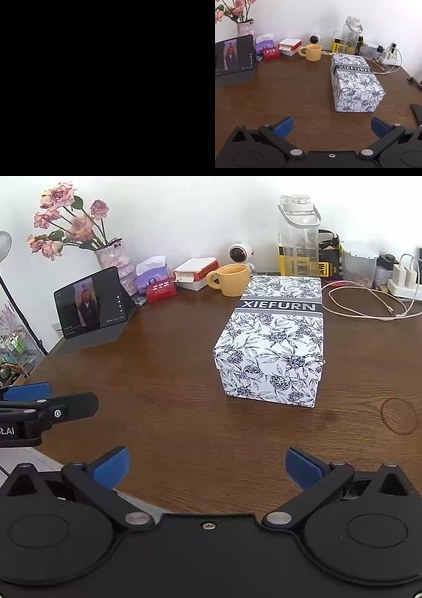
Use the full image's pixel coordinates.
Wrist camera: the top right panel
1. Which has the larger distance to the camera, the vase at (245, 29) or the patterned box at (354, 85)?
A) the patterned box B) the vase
B) the vase
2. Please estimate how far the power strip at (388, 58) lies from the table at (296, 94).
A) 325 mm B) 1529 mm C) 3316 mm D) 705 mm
D) 705 mm
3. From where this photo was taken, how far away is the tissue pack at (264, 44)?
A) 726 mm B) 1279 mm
A) 726 mm
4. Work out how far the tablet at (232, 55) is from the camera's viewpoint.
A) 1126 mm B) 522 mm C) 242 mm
B) 522 mm
